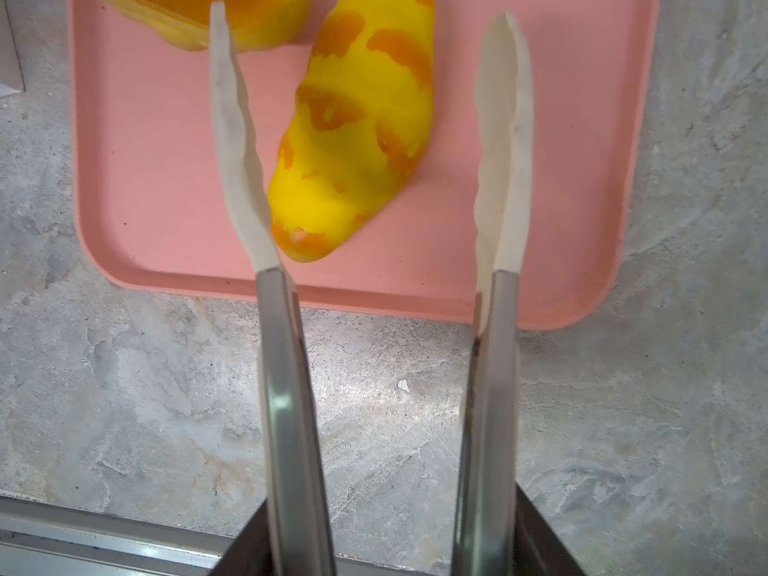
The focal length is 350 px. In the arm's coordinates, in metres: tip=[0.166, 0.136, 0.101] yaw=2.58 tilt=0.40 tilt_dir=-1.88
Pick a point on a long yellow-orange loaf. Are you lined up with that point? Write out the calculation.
Long yellow-orange loaf: at (352, 146)
Where the gripper would land: (409, 378)
Offset right in the image ~ -0.020 m
Offset up in the image ~ 0.101 m
Image right, in the arm's axes = (cos(yaw), sin(yaw)) = (cos(2.58), sin(2.58)) = (-0.846, 0.533)
Image up, in the arm's axes = (-sin(yaw), cos(yaw)) = (-0.533, -0.846)
Move = offset right * image right + offset up * image up = -0.020 * (-0.846, 0.533) + 0.101 * (-0.533, -0.846) = (-0.037, -0.096) m
New position = tip + move = (0.166, 0.136) + (-0.037, -0.096) = (0.129, 0.040) m
Distance to move = sqrt((-0.037)**2 + (-0.096)**2) = 0.103 m
Lined up (within 0.02 m)? 0.103 >= 0.02, so no
